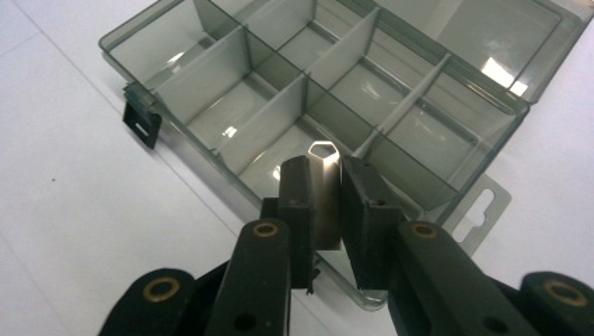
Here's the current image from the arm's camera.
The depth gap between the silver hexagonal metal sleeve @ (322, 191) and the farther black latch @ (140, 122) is 3.3 inches.
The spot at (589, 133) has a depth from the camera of 7.6 inches.
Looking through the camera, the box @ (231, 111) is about 7.8 inches away.
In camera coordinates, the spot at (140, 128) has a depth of 7.1 inches.
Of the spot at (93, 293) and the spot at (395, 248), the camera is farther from the spot at (93, 293).
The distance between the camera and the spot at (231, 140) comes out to 5.7 inches.
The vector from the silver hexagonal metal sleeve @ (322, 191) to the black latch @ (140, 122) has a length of 5.3 inches.
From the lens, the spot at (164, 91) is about 6.2 inches away.
